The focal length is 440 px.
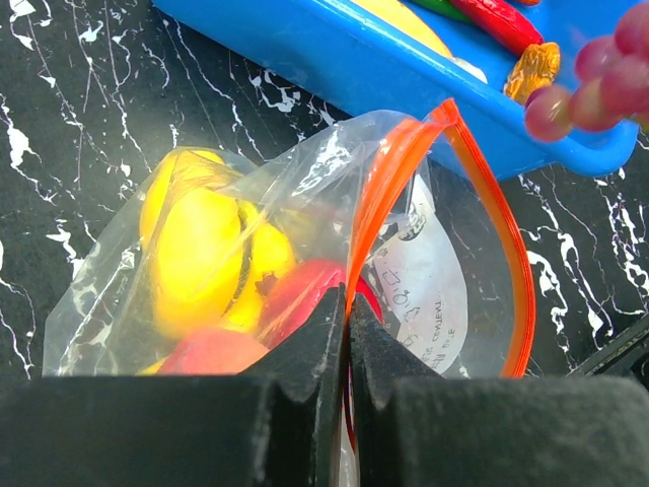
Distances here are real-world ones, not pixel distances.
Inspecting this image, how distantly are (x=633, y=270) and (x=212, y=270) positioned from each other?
404mm

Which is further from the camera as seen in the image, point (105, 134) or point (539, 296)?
point (539, 296)

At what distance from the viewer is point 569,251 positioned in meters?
0.400

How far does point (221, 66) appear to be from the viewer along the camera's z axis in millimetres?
357

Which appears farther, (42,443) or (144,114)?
(144,114)

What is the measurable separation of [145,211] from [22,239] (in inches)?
3.36

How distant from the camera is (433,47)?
37.4cm

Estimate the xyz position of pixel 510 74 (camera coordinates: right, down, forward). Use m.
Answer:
(0.180, -0.163, 0.412)

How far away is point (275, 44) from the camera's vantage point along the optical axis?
31.4 centimetres

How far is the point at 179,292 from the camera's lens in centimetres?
26.4

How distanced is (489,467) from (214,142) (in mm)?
338

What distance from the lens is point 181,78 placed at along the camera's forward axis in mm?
346

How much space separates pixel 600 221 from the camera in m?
0.418

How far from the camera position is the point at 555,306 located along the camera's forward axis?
15.06 inches

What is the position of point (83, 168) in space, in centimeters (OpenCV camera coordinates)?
(-16.7, -5.2, 31.3)

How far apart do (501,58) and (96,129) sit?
369 mm

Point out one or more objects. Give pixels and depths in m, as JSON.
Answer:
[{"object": "yellow fruit", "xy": [194, 255], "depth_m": 0.263}]
